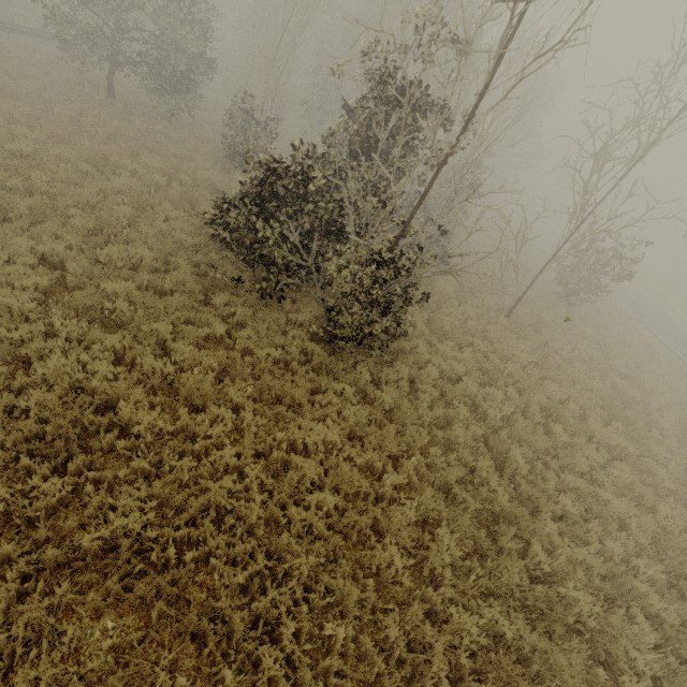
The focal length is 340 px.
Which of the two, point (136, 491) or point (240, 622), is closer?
point (240, 622)

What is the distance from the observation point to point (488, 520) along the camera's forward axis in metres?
6.63

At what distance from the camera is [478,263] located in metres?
19.8

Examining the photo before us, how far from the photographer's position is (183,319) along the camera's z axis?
7.59 metres

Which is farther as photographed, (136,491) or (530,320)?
(530,320)

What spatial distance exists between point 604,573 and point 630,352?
15.2m

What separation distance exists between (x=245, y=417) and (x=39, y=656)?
3368 millimetres

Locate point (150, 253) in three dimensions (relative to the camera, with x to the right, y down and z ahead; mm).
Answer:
(-4742, -2206, 8453)

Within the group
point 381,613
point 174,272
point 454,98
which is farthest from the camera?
point 454,98

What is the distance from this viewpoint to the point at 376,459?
20.8 ft

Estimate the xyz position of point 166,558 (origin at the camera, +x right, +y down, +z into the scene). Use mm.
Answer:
(-2179, 2656, 4238)

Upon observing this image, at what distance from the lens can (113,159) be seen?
1215cm

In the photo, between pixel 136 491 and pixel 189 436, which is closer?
pixel 136 491

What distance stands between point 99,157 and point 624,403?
21.1m

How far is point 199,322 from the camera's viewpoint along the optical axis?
24.6 feet

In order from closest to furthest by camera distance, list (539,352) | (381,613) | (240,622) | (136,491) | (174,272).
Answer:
1. (240,622)
2. (136,491)
3. (381,613)
4. (174,272)
5. (539,352)

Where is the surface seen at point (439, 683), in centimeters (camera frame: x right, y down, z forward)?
(111, 391, 396)

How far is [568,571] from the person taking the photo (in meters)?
5.82

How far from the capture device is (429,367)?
929cm

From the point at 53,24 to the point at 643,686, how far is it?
2756cm

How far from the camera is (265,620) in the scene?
421 centimetres

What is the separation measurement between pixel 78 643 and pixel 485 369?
35.1ft

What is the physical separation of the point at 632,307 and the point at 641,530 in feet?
91.0
